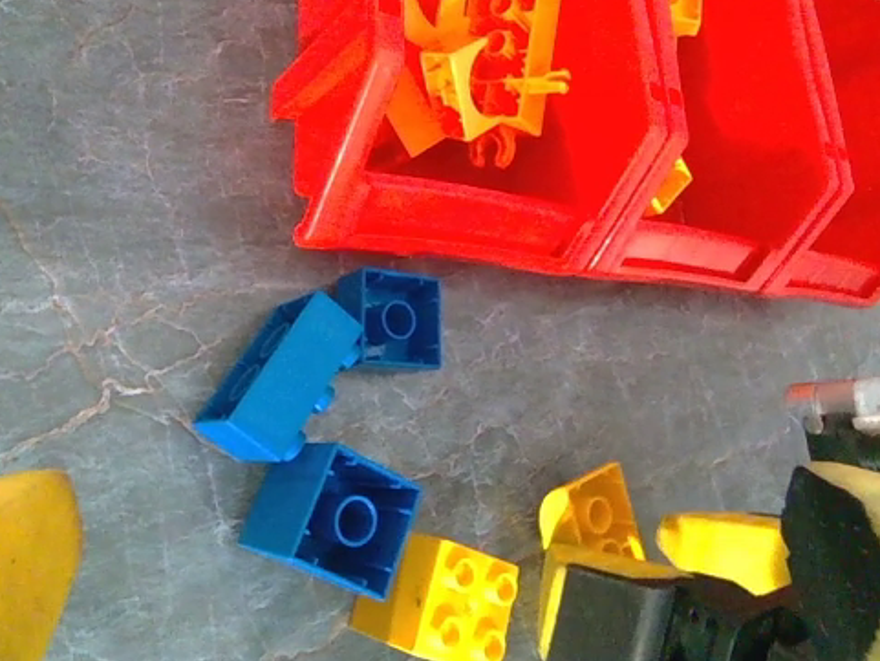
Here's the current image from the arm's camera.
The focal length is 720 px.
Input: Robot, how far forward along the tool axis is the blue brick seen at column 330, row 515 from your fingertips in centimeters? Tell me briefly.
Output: 7.2 cm or so.
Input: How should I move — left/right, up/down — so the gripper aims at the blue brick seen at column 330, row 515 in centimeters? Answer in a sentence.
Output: Go 2.6 cm left and 8.0 cm down.
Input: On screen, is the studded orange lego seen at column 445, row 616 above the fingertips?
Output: No.
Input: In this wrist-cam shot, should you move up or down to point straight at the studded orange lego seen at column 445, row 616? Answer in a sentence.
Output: Go down to aim at the studded orange lego seen at column 445, row 616.
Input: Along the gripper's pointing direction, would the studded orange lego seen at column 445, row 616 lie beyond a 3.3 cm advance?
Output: yes
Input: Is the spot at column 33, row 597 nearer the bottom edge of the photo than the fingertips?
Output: Yes.
